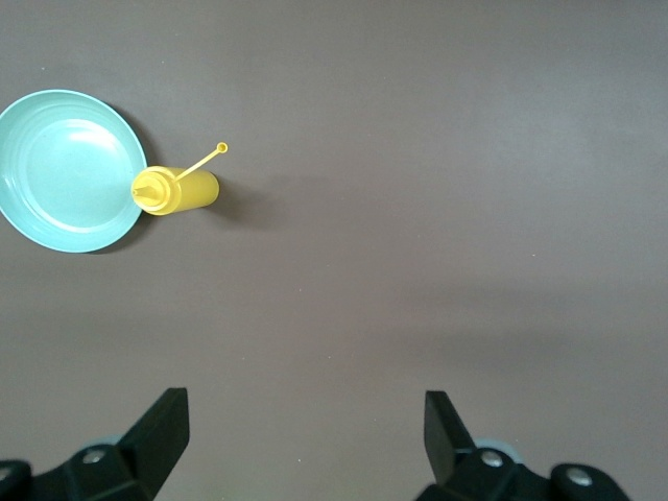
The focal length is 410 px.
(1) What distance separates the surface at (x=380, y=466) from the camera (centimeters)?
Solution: The depth is 60.2 cm.
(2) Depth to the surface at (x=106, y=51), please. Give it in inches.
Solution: 19.6 in from the camera.
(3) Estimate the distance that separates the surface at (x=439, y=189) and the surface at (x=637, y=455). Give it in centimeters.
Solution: Roughly 50.7 cm in a straight line.
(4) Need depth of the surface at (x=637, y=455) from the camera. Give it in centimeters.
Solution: It's 60.4 cm away.
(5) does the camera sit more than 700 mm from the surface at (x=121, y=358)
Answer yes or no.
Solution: no
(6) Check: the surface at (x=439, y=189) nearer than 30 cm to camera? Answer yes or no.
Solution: no
